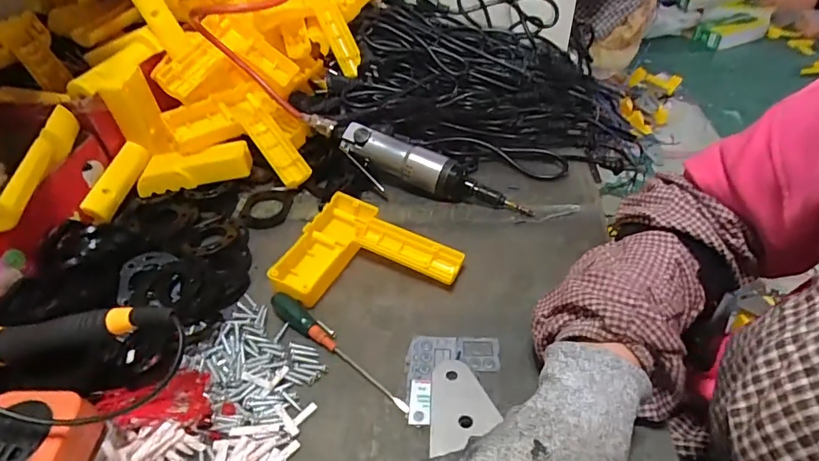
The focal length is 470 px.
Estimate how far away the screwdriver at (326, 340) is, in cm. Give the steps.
Opposite edges: (276, 293), (405, 414)
Actual size parallel to the image plane ≈ 13.8 cm
Size in pixels = √((405 − 276)² + (414 − 293)²) = 177 px
Distance = focal length × actual size ÷ size in pixels = 470 × 13.8 ÷ 177 = 36.6 cm
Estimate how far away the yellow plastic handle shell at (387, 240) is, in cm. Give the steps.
Opposite edges: (268, 270), (461, 269)
Actual size parallel to the image plane ≈ 18.2 cm
Size in pixels = √((461 − 268)² + (270 − 269)²) = 193 px
Distance = focal length × actual size ÷ size in pixels = 470 × 18.2 ÷ 193 = 44.3 cm
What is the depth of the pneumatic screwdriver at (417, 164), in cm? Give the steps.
Opposite edges: (302, 116), (533, 215)
Actual size parallel to the image plane ≈ 27.1 cm
Size in pixels = √((533 − 302)² + (215 − 116)²) = 251 px
Distance = focal length × actual size ÷ size in pixels = 470 × 27.1 ÷ 251 = 50.7 cm
